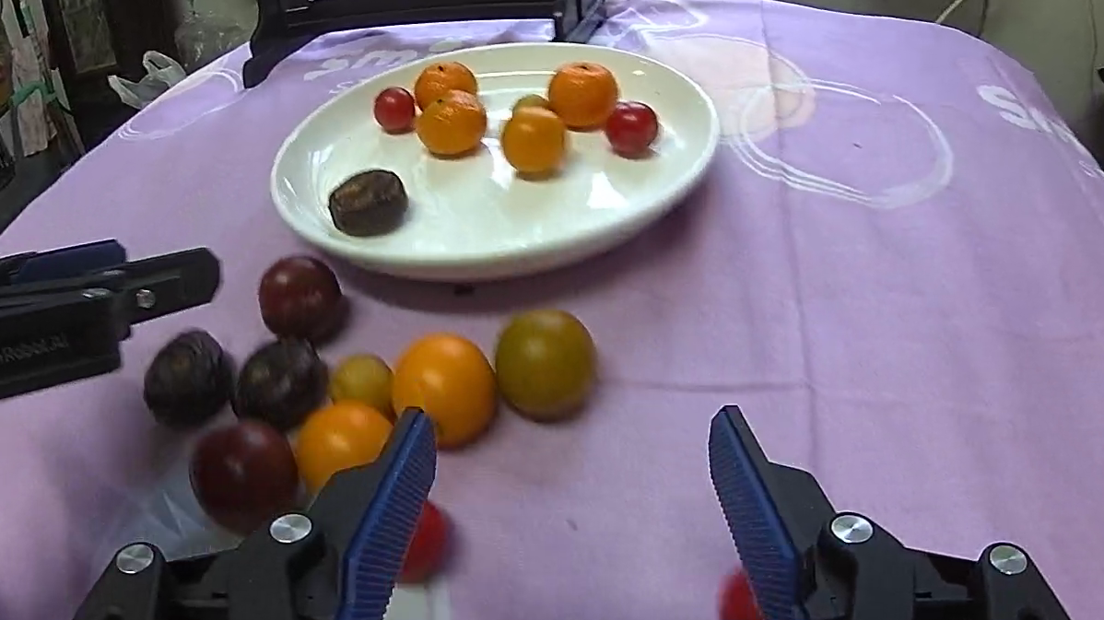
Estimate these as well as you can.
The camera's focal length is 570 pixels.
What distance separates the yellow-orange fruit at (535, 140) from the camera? 294 millimetres
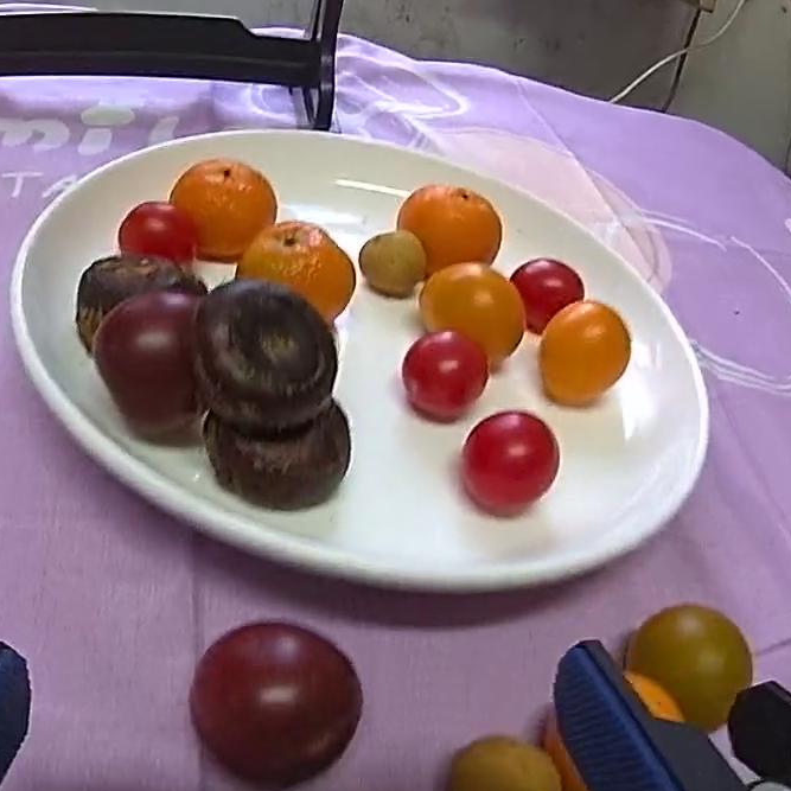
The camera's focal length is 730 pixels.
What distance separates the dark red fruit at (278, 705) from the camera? 150 millimetres
